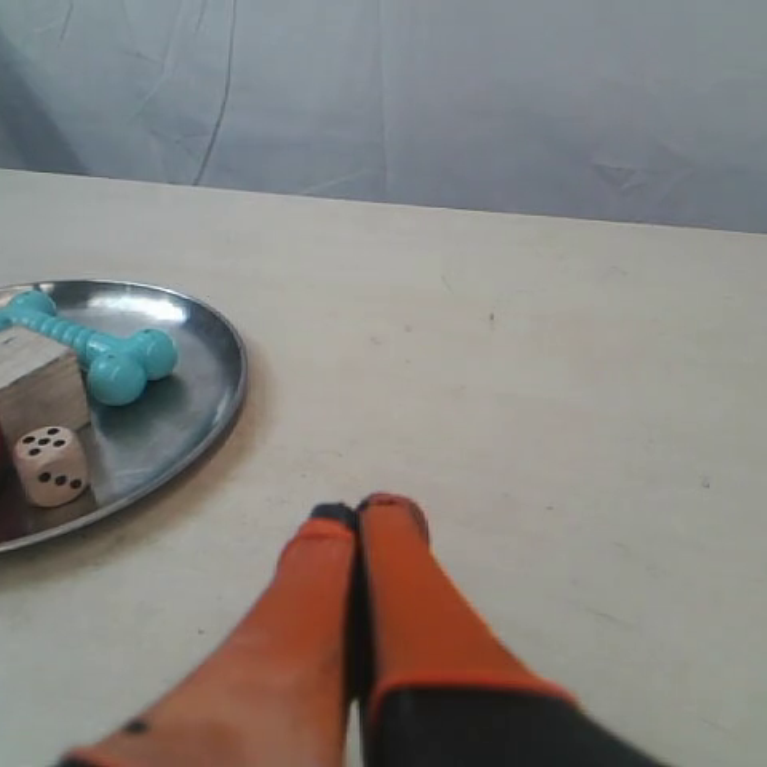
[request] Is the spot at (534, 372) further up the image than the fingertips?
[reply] Yes.
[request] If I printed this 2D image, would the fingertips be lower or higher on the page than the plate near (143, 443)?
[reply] The fingertips are lower in the 2D image.
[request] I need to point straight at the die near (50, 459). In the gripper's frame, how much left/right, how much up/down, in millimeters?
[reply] The in-plane displacement from the gripper axis to the die near (50, 459) amounts to 144 millimeters left and 106 millimeters down.
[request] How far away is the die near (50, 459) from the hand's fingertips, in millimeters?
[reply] The gap from the gripper tips to the die near (50, 459) is around 295 millimeters.
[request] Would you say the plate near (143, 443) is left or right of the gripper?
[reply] Relative to the end effector, the plate near (143, 443) falls on the left.
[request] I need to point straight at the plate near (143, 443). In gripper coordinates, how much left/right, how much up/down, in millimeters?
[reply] Aligning the claw with the plate near (143, 443) in gripper coordinates takes 115 millimeters left and 123 millimeters down.
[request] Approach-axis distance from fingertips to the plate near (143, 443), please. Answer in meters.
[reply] Along the gripper's pointing direction, the plate near (143, 443) lies ahead of the fingertips by 0.28 meters.
